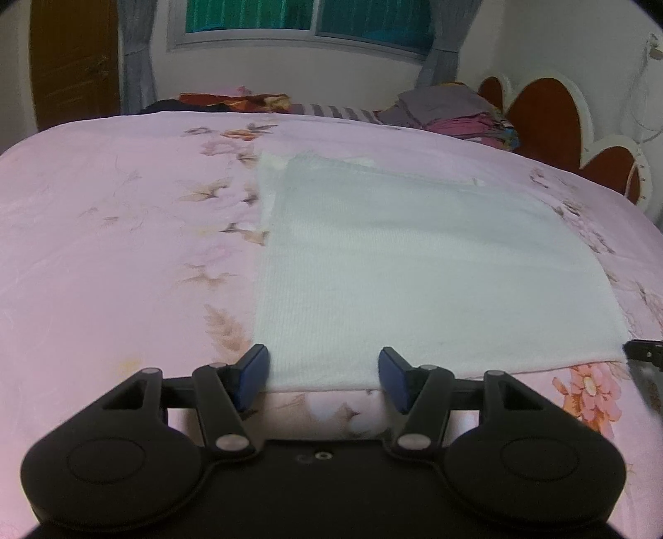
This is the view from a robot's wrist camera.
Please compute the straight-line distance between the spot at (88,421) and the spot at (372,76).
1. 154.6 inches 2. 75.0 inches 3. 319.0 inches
2.

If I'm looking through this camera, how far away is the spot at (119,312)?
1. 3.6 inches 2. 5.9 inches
2.

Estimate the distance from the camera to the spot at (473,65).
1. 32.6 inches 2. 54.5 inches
2.

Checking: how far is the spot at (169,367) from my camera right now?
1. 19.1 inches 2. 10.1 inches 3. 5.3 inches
3.

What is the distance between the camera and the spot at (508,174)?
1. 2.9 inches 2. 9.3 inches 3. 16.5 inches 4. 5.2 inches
3.

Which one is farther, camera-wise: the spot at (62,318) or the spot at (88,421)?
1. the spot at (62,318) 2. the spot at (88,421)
1.

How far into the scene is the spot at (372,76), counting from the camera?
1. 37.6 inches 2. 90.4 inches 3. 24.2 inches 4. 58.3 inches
4.

